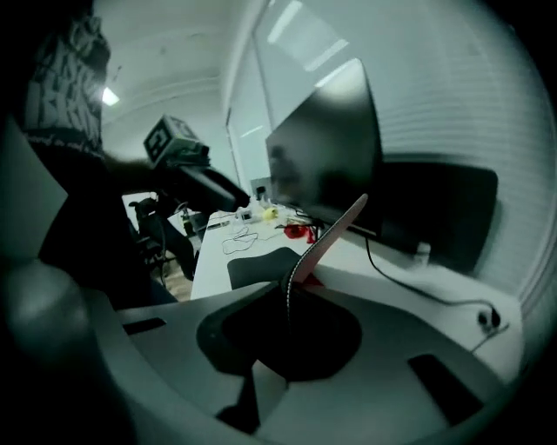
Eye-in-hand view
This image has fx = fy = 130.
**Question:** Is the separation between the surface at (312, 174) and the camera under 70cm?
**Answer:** Yep

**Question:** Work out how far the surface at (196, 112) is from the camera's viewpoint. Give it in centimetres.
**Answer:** 241.5

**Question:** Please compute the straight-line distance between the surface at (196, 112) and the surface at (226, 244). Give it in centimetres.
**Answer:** 376.2

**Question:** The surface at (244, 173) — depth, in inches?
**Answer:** 88.0

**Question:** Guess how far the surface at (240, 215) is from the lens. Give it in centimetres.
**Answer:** 76.3

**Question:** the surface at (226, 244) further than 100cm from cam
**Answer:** Nope

